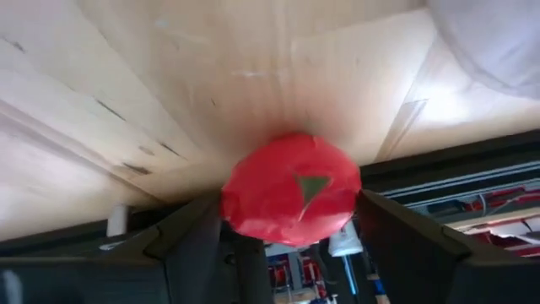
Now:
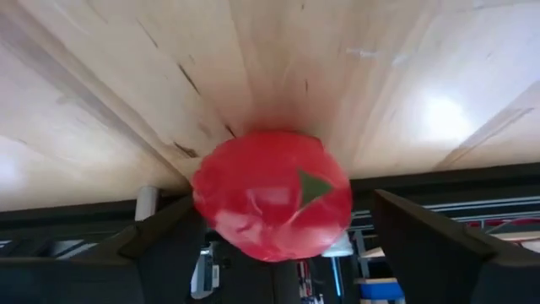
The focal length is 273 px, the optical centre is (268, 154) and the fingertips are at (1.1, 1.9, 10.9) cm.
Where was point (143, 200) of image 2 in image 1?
[115, 218]
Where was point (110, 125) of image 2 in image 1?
[60, 155]
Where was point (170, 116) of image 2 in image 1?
[110, 141]
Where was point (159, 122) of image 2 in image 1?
[101, 147]
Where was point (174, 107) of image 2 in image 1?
[109, 134]
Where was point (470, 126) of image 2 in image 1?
[384, 120]
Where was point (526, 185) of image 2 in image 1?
[459, 166]
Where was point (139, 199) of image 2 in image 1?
[110, 218]
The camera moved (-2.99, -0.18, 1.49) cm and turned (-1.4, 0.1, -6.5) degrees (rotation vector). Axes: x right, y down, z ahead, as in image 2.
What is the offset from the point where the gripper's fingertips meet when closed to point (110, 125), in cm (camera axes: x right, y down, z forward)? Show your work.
In image 1: (60, 155)
Lens distortion: small
Corrected for the turn = (60, 155) rotated by (1.4, -0.1, 6.5) degrees = (61, 125)
Parallax in x = 61 - 110 = -49 px
Pixels from centre = 61 - 268 = -207 px
Depth = (focal length * move right - pixels from centre * move ahead) / parallax = (273 * (-2.99) - (-207) * 1.49) / (-49) = (-816.27 - (-308.43)) / (-49) = -507.84 / (-49) = 10.4 cm
Right of the camera = (x - centre x) * depth / focal length = (110 - 268) * 10.4 / 273 = -6.0 cm
Down from the camera = (y - centre y) * depth / focal length = (125 - 154) * 10.4 / 273 = -1.1 cm
From the fingertips = (right, down, depth) - fingertips = (-6.0, -1.1, 10.4) - (1.1, 1.9, 10.9) = (-7.1, -3.0, -0.5) cm
If I closed now, would that point be between the fingertips? no
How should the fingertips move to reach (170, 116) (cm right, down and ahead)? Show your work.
In image 1: (110, 141)
Lens distortion: small
Corrected for the turn = (110, 141) rotated by (1.4, -0.1, 6.5) degrees = (112, 116)
Parallax in x = 112 - 170 = -58 px
Pixels from centre = 112 - 268 = -156 px
Depth = (focal length * move right - pixels from centre * move ahead) / parallax = (273 * (-2.99) - (-156) * 1.49) / (-58) = (-816.27 - (-232.44)) / (-58) = -583.83 / (-58) = 10.1 cm
Right of the camera = (x - centre x) * depth / focal length = (170 - 268) * 10.1 / 273 = -3.6 cm
Down from the camera = (y - centre y) * depth / focal length = (116 - 154) * 10.1 / 273 = -1.4 cm
From the fingertips = (right, down, depth) - fingertips = (-3.6, -1.4, 10.1) - (1.1, 1.9, 10.9) = (-4.7, -3.3, -0.8) cm
If I closed now, would that point be between the fingertips? no
